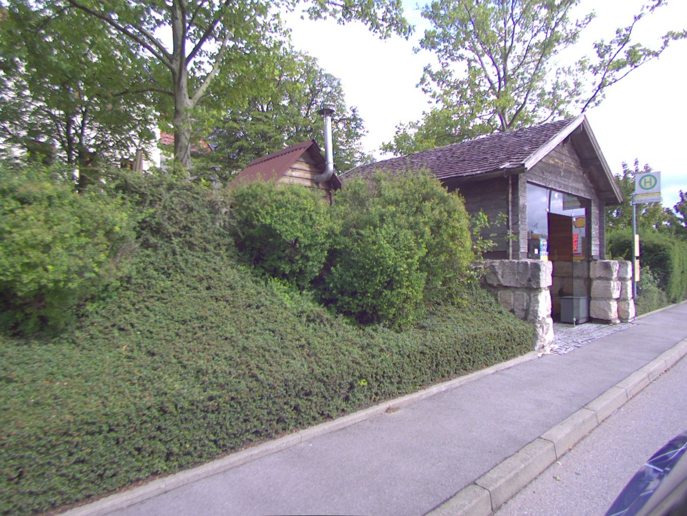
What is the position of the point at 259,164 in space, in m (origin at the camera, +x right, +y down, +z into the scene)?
(-1.20, -1.27, 5.98)

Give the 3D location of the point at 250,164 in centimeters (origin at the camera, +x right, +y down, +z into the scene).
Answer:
(-140, -136, 630)

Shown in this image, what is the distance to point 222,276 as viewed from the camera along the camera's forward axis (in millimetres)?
3693

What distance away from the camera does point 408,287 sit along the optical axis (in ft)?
14.6

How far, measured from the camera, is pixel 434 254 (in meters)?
4.81

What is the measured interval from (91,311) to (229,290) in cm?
107

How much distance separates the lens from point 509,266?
6.38 metres

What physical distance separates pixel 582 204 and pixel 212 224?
358 inches

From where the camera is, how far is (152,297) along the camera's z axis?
323 centimetres

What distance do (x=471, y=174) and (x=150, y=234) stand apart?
15.9 ft

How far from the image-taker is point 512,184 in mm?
6631

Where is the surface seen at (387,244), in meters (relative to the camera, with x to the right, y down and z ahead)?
(0.42, -0.13, 4.17)

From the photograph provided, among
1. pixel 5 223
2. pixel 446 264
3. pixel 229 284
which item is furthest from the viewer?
pixel 446 264

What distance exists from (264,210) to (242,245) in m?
0.65

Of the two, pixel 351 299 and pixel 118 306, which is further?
pixel 351 299

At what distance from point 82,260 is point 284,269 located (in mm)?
2006

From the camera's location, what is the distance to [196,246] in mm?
3851

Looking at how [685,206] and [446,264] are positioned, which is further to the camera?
[685,206]

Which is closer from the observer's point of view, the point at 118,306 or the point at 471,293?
the point at 118,306

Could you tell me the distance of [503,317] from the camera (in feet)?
19.0

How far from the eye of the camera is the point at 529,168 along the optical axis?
7129 millimetres

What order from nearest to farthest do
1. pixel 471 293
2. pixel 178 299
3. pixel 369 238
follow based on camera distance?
1. pixel 178 299
2. pixel 369 238
3. pixel 471 293

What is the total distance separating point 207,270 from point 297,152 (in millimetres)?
2281
